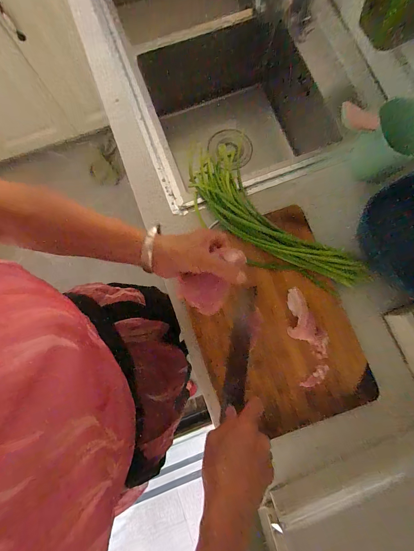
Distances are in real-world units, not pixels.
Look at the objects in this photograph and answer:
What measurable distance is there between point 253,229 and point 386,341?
28.0 centimetres

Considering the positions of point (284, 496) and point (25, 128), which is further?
point (25, 128)

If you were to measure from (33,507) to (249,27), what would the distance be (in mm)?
798

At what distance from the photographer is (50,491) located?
0.143 m

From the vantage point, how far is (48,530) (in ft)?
0.446

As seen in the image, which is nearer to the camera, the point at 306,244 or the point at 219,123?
the point at 306,244

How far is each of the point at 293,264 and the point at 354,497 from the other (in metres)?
0.328

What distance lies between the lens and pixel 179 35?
0.547 metres

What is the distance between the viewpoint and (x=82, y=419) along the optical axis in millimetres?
176

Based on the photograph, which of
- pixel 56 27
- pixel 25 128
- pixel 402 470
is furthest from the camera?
pixel 25 128

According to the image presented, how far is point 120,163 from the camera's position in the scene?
4.221ft

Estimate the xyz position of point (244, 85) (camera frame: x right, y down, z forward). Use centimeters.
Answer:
(9.4, -47.8, 67.0)

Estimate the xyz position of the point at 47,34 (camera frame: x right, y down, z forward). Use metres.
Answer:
(-0.530, -0.802, 0.884)

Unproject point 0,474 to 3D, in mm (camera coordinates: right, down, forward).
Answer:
(-98, 95, 126)

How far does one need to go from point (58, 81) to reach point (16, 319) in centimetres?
124.4

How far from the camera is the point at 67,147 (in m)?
1.312

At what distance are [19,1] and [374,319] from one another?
1.271 metres

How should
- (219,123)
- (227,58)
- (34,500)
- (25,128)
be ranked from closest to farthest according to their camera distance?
(34,500) < (227,58) < (219,123) < (25,128)

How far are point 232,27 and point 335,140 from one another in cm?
33.9

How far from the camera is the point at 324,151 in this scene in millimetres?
488

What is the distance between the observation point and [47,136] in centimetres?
121.4

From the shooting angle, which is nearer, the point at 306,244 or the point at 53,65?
the point at 306,244

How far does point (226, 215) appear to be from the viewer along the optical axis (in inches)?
17.53
